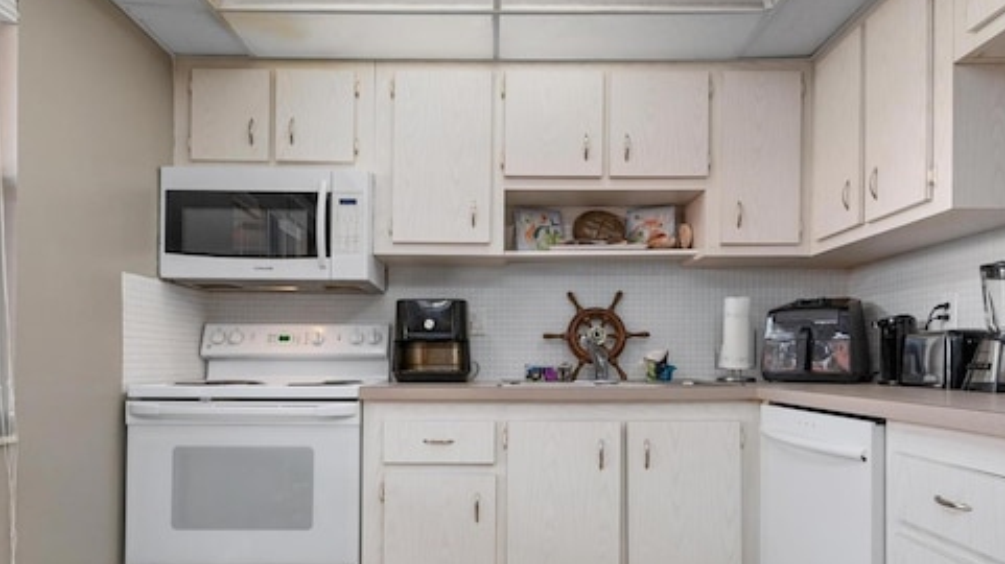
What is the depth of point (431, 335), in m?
2.779
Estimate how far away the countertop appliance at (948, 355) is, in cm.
215.8
